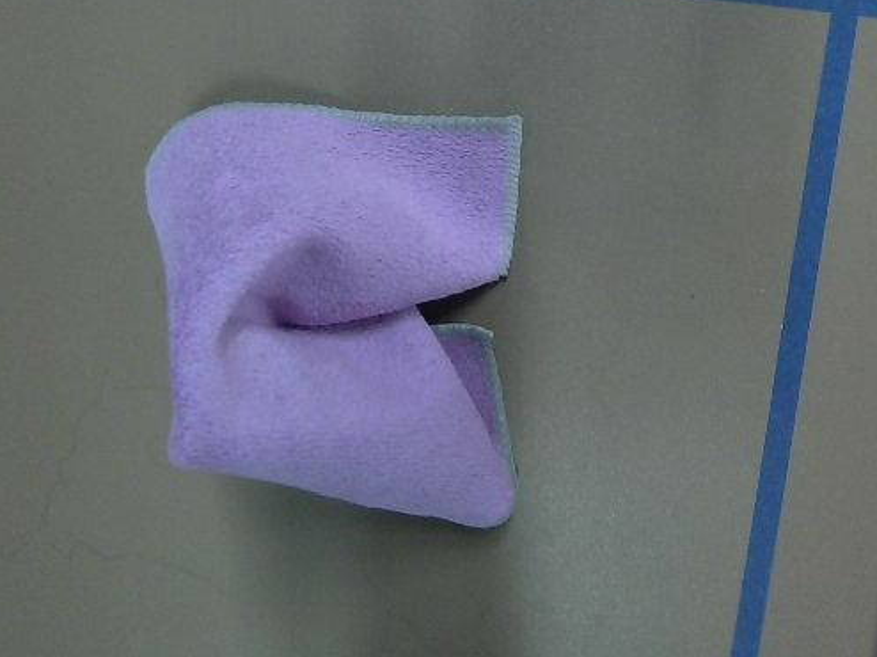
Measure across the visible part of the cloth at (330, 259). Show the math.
True size ≈ 13.6 cm
Opposite edges: (327, 495), (333, 110)
Apparent size = sqrt((333 - 327)^2 + (495 - 110)^2) = 385 px
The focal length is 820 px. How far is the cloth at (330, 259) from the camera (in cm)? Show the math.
Distance from the camera = focal length * true size / apparent size = 820 * 13.6 / 385 = 29.0 cm
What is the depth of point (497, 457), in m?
0.309
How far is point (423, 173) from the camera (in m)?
0.315
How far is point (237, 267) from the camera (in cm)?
22.9
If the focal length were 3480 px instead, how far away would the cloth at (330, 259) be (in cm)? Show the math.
Distance from the camera = focal length * true size / apparent size = 3480 * 13.6 / 385 = 122.9 cm
